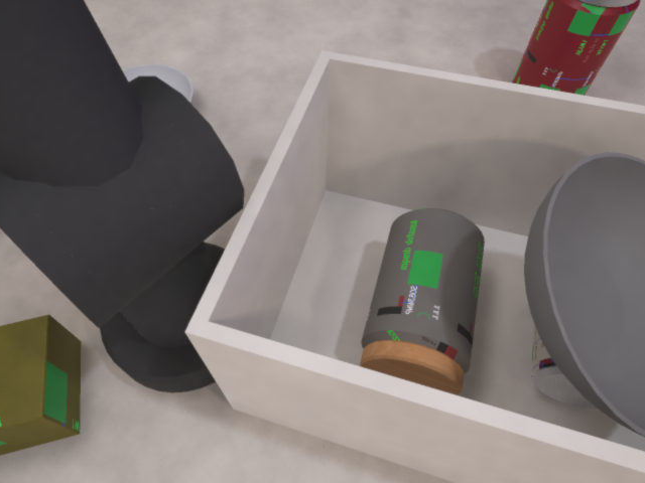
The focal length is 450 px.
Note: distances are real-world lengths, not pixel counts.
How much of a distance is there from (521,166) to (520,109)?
6.3 centimetres

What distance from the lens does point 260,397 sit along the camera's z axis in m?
0.32

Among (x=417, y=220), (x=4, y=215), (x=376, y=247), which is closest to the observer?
(x=4, y=215)

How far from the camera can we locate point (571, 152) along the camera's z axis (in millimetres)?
381

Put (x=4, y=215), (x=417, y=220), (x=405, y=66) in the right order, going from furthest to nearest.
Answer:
1. (x=417, y=220)
2. (x=405, y=66)
3. (x=4, y=215)

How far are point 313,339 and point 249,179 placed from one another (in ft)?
0.69

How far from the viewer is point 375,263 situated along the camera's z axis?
45.9 cm

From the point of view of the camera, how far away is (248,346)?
23.6 cm

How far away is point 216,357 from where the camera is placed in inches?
10.36

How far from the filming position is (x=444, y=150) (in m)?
0.42

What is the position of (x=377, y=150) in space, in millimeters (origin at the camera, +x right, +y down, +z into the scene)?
(53, -88, 439)

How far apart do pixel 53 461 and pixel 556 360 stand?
0.38 meters

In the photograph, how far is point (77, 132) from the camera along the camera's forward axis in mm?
206

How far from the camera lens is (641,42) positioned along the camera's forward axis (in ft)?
2.21

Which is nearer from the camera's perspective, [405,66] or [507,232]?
[405,66]

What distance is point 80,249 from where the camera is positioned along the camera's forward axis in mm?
218

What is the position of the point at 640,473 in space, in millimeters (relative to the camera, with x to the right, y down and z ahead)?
(143, 105, 209)

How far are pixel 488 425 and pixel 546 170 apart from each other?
266 millimetres

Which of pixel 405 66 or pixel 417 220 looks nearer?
pixel 405 66

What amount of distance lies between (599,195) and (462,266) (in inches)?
4.26

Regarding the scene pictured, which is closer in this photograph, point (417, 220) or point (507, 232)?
point (417, 220)

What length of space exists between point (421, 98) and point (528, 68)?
267mm

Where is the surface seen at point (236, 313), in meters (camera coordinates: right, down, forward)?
(-0.056, 0.047, 0.291)
